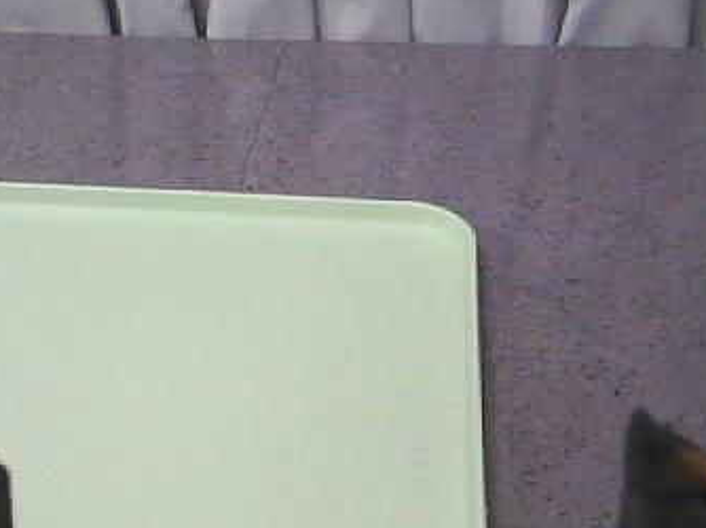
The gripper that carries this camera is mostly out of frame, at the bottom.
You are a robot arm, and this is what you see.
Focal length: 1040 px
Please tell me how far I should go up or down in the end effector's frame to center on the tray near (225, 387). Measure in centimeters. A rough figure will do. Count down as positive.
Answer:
14
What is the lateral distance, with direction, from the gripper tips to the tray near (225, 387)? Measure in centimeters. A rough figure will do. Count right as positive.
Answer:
-3
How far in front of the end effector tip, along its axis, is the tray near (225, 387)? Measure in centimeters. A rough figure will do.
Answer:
29
